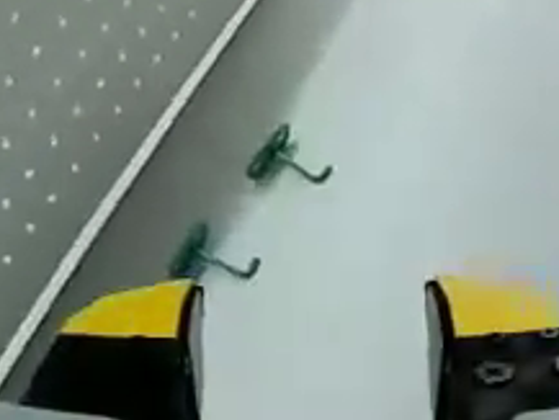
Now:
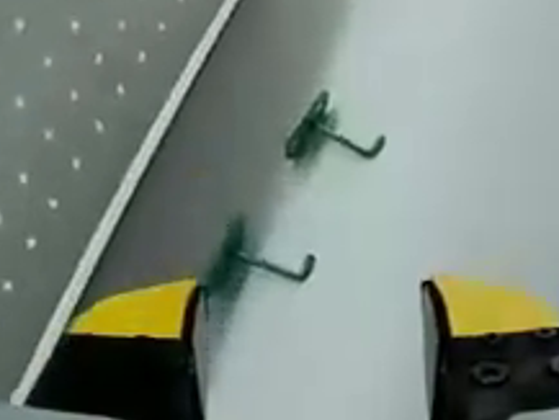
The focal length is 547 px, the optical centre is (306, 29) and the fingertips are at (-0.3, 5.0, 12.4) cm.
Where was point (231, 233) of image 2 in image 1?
[191, 238]
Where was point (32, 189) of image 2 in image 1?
[13, 214]
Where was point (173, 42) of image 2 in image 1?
[165, 74]
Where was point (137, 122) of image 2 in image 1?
[123, 145]
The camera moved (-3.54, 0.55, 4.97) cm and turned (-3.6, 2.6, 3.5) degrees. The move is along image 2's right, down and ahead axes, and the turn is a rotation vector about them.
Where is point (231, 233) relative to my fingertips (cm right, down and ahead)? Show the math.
Match in image 1: (191, 238)
Lens distortion: noticeable, but triangulation still works here
Corrected for the turn = (191, 238) rotated by (3.6, -2.6, -3.5) degrees = (180, 209)
Disparity in x = 180 - 231 = -51 px
Pixels from centre = 180 - 306 = -126 px
Depth = (focal length * move right - pixels from centre * move ahead) / disparity = (547 * (-3.54) - (-126) * 4.97) / (-51) = (-1936.38 - (-626.22)) / (-51) = -1310.16 / (-51) = 25.7 cm
Right of the camera ≈ -3.7 cm
Down from the camera ≈ 10.2 cm
Offset = (right, down, depth) - fingertips = (-3.7, 10.2, 25.7) - (-0.3, 5.0, 12.4) = (-3.4, 5.2, 13.3) cm
Between the fingers? no
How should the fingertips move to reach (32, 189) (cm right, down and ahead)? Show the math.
Match in image 1: (13, 214)
Lens distortion: too large to triangulate
Estimated depth ≈ 23.4 cm
Right of the camera ≈ -13.4 cm
Down from the camera ≈ 7.8 cm
Offset = (right, down, depth) - fingertips = (-13.4, 7.8, 23.4) - (-0.3, 5.0, 12.4) = (-13.1, 2.8, 11.0) cm
Between the fingers? no
